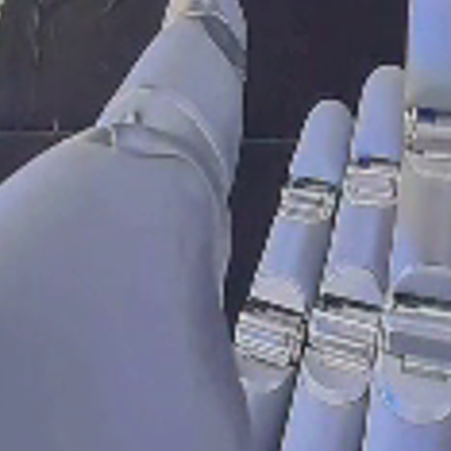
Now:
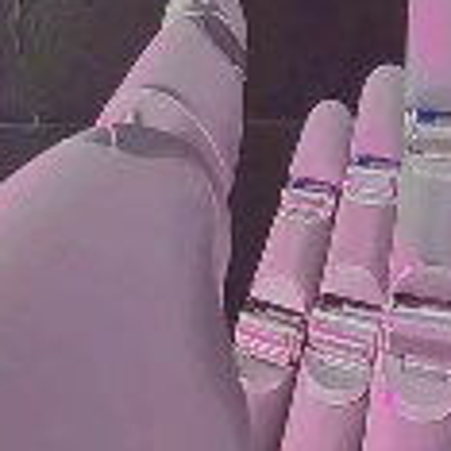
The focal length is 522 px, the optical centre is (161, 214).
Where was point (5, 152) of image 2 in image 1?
[18, 155]
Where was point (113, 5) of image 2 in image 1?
[133, 17]
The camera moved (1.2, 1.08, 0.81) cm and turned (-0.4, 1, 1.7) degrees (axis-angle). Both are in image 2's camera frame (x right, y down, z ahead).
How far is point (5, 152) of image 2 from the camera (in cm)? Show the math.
Same point in image 1: (18, 155)
Lens distortion: too large to triangulate
Depth by eye ≈ 101.1 cm
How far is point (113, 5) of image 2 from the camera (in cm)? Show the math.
Same point in image 1: (133, 17)
Lens distortion: too large to triangulate
Depth by eye ≈ 97.3 cm
